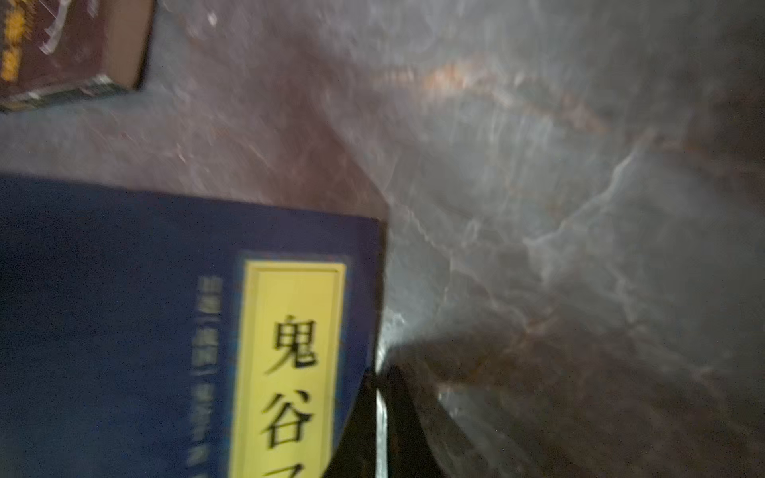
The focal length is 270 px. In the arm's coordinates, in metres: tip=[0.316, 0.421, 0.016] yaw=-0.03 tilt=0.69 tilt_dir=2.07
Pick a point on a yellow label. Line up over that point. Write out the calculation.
Yellow label: at (291, 319)
Spot straight below the gripper: (382, 384)
Error right in the image ≈ -0.016 m
Error up in the image ≈ 0.025 m
Image right, in the arm's axes = (cos(yaw), sin(yaw)) = (cos(-0.03), sin(-0.03)) = (1.000, -0.030)
Image up, in the arm's axes = (-sin(yaw), cos(yaw)) = (0.030, 1.000)
Move = error right · image right + error up · image up = -0.016 · (1.000, -0.030) + 0.025 · (0.030, 1.000) = (-0.015, 0.025) m
Goal = tip + move = (0.316, 0.421) + (-0.015, 0.025) = (0.301, 0.446) m
Length of the move = √((-0.015)² + 0.025²) = 0.029 m
Lined up to begin with (within 0.02 m)? 0.029 ≥ 0.02, so no
